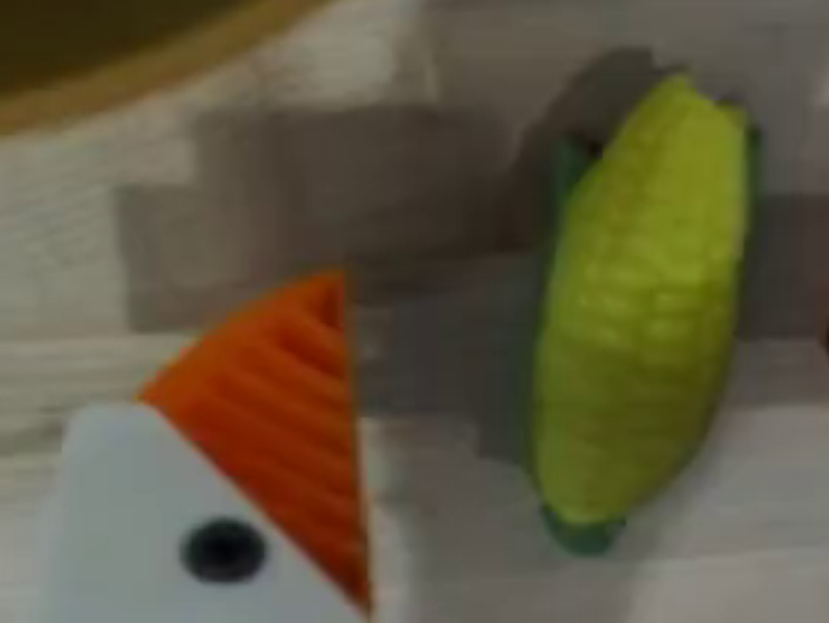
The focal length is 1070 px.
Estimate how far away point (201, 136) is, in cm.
18.4
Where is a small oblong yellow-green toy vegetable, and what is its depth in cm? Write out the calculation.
Pixel: (639, 307)
Opposite edges: (542, 298), (733, 329)
Size in pixels = sqrt((733 - 542)^2 + (329 - 298)^2) = 193 px
Real size ≈ 3.1 cm
Distance = focal length * real size / size in pixels = 1070 * 3.1 / 193 = 17.2 cm
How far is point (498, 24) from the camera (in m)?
0.18
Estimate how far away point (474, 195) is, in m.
0.19
